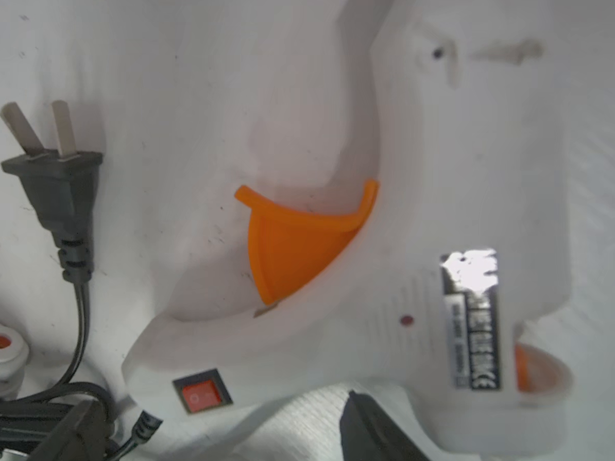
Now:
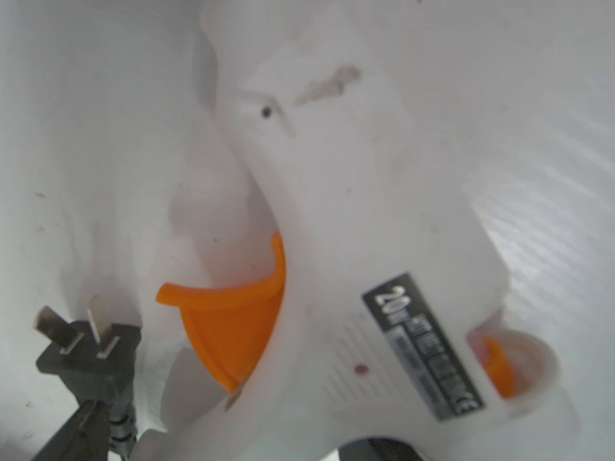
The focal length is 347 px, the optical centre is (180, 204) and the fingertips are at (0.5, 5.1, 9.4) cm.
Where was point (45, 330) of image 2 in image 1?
[11, 124]
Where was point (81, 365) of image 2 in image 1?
[40, 164]
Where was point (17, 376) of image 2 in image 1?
out of view
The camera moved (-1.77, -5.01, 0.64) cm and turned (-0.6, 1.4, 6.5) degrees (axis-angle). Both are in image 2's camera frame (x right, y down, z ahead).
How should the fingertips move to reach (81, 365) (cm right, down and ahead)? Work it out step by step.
In image 1: (40, 164)
Lens distortion: small
With the camera's turn undone = (40, 164) rotated by (0.6, -1.4, -6.5) degrees = (26, 177)
Parallax in y = 177 − 365 = -188 px
Pixels from centre = 177 − 204 = -27 px
Depth = (focal length × move down − pixels from centre × move ahead) ÷ parallax = (347 × (-5.01) − (-27) × 0.64) ÷ (-188) = (-1738.47 − (-17.28)) ÷ (-188) = -1721.19 ÷ (-188) = 9.2 cm
Right of the camera ≈ -2.6 cm
Down from the camera ≈ 4.0 cm
Offset = (right, down, depth) − fingertips = (-2.6, 4.0, 9.2) − (0.5, 5.1, 9.4) = (-3.1, -1.1, -0.2) cm
Is that point where the fingertips would close? maybe
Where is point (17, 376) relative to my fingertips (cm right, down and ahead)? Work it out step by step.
In image 1: out of view, so can't triangulate
Estimated depth ≈ 13.3 cm
Right of the camera ≈ -6.3 cm
Down from the camera ≈ 6.2 cm
Offset = (right, down, depth) − fingertips = (-6.3, 6.2, 13.3) − (0.5, 5.1, 9.4) = (-6.8, 1.1, 3.9) cm
Is that point where the fingertips would close? no
